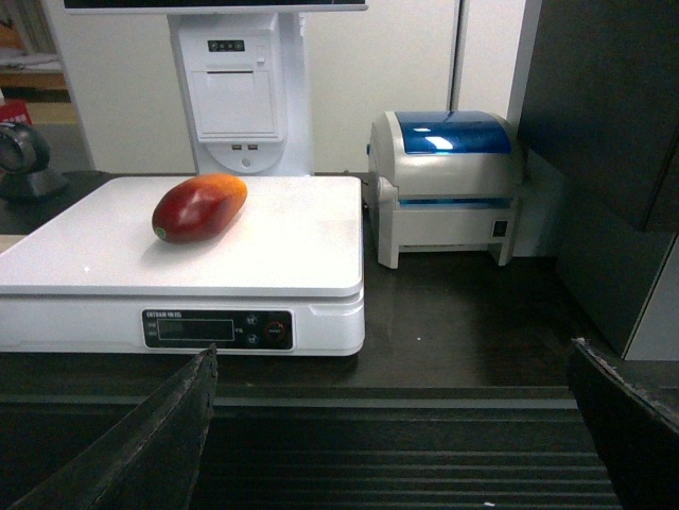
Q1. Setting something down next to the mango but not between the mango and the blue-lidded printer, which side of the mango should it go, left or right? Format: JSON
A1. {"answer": "left"}

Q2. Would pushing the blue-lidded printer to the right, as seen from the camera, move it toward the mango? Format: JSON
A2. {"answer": "no"}

